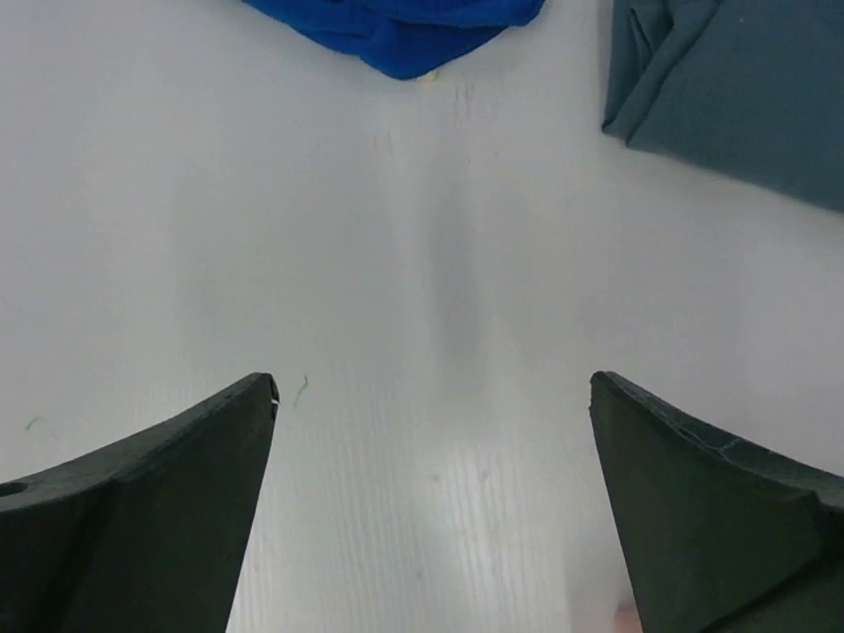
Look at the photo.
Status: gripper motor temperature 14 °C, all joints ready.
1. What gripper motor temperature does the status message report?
The status message reports a gripper motor temperature of 14 °C.
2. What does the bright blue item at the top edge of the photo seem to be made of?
It seems to be made of soft fabric.
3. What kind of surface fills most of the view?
A plain, pale tabletop-like surface
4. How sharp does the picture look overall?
Somewhat soft and slightly blurry
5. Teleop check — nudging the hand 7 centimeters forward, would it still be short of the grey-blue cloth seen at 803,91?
Yes.
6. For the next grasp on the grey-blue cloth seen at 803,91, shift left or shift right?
Relative to my fingers, the grey-blue cloth seen at 803,91 is on my right.
